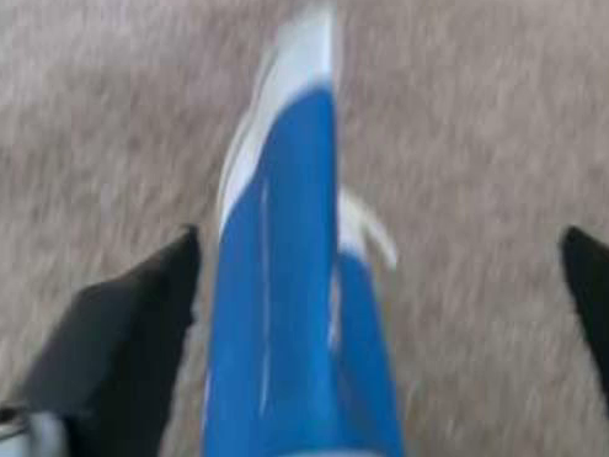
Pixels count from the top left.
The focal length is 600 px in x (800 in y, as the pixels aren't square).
Query: Let me know the depth of the surface at 477,28. Use a full sentence.
Result: Along the camera's viewing axis, the surface at 477,28 is 13.8 in out.
Query: Tell me the distance from the camera to the surface at 390,243. Use a full sentence.
Result: In camera coordinates, the surface at 390,243 has a depth of 9.6 in.
Query: From the camera, how far is the surface at 145,68? Use a full sentence.
Result: Relative to the camera, the surface at 145,68 sits at a depth of 12.1 in.
Query: Along the optical axis, what's the offset from the surface at 486,246 to the surface at 148,54? Use a full sentence.
Result: The difference in camera distance, the surface at 148,54 minus the surface at 486,246, is 2.6 in.
Query: Checking: how far is the surface at 190,81 from my camera right now? Use a full sentence.
Result: The surface at 190,81 lies at roughly 11.9 in from the camera.
